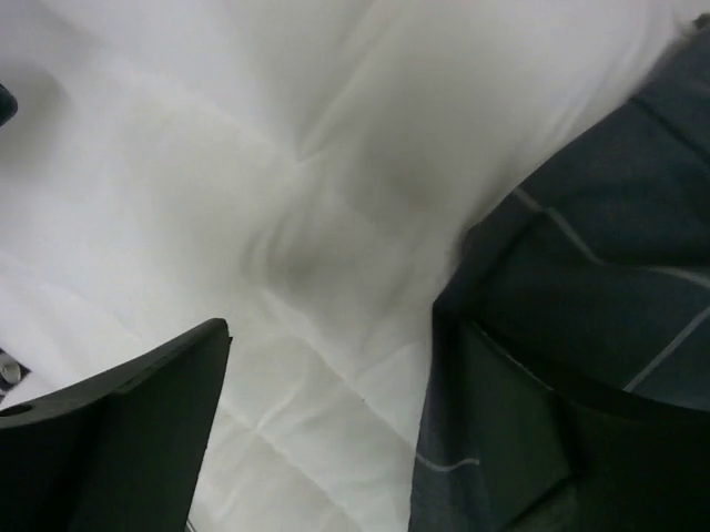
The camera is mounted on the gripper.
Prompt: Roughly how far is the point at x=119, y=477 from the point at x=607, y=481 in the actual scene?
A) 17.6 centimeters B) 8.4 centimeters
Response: B

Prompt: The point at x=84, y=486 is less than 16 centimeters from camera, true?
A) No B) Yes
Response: B

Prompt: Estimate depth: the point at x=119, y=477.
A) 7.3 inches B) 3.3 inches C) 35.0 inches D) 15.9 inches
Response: B

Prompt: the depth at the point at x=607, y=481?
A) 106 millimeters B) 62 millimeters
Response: B

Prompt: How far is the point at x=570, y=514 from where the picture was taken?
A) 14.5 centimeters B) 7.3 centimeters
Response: B

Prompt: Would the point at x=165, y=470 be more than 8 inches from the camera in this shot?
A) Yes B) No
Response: B

